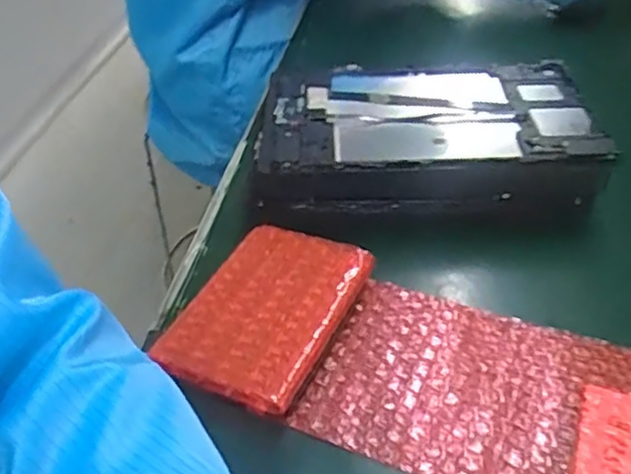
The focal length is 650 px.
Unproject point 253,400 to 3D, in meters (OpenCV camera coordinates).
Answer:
(-0.034, 0.090, 0.356)

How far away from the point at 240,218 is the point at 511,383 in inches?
8.40

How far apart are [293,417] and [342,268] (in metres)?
0.099

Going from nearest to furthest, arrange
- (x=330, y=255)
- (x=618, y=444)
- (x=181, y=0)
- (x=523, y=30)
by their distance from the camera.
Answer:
1. (x=618, y=444)
2. (x=330, y=255)
3. (x=523, y=30)
4. (x=181, y=0)

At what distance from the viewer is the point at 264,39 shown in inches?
34.17

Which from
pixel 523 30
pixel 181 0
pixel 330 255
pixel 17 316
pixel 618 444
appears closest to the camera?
pixel 17 316

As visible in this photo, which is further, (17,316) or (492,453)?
(492,453)

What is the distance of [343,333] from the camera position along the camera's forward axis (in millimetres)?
396

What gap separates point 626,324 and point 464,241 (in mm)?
135

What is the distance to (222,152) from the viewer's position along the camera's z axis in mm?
973

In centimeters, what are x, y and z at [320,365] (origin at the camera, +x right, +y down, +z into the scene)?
(0.3, 7.6, 38.3)

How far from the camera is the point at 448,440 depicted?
34.5 cm

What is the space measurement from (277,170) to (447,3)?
38.7 cm

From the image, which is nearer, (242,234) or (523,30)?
(242,234)

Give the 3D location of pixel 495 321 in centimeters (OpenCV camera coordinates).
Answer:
(11.1, 5.2, 39.9)

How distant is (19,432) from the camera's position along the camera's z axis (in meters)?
0.278

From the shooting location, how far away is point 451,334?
0.394 metres

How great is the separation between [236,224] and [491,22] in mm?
425

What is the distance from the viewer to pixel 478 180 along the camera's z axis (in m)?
0.438

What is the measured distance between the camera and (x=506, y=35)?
71.4 cm

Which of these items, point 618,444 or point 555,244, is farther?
point 555,244

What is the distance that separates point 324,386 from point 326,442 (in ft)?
0.116

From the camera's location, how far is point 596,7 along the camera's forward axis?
736 mm
